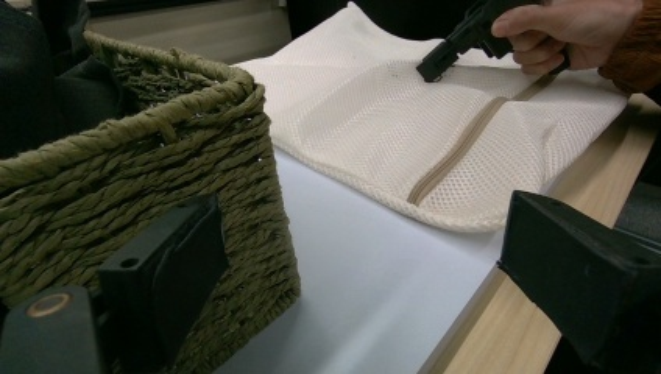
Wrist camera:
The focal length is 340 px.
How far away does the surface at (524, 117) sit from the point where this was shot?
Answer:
around 12 inches
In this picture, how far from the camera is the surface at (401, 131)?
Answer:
around 13 inches
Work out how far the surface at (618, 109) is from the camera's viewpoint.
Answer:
around 13 inches
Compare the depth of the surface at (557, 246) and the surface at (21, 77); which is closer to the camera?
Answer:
the surface at (557, 246)
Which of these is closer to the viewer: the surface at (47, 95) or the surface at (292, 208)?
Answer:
the surface at (47, 95)
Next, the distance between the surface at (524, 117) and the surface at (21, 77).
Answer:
around 14 inches
